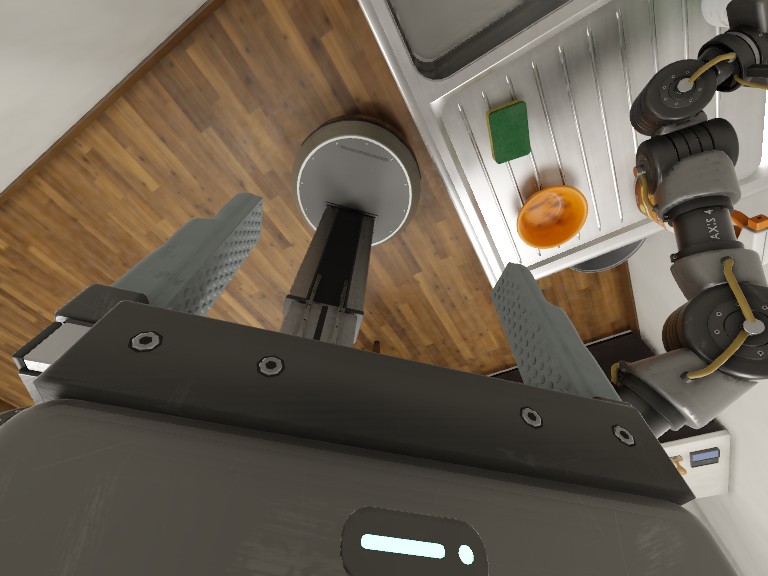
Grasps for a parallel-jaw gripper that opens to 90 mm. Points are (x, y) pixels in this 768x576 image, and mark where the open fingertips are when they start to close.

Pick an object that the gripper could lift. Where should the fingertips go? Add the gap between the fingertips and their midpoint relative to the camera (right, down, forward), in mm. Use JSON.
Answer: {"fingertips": [[483, 139], [529, 122]], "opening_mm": 87, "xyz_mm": [231, -297, 631]}

